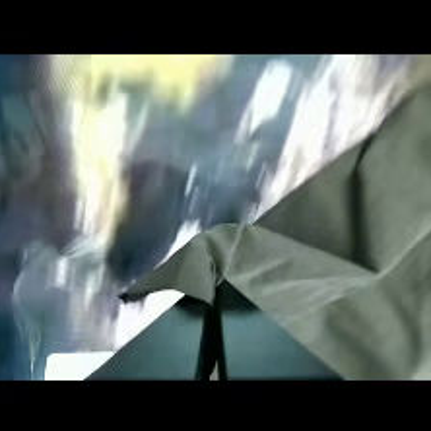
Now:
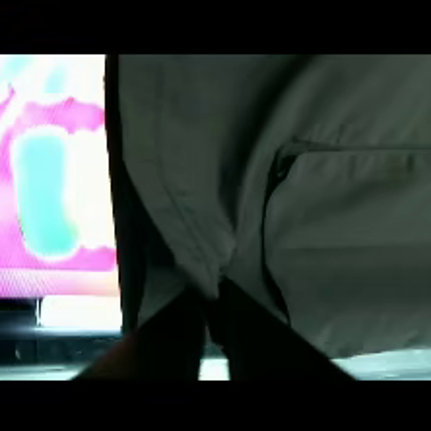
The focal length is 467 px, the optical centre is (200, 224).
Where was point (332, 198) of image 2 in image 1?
out of view
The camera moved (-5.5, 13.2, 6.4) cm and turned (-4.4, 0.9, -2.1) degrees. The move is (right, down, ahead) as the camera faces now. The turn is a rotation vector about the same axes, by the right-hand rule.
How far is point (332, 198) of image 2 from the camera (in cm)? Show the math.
Same point in image 1: out of view, so can't triangulate
Depth by eye ≈ 19.8 cm
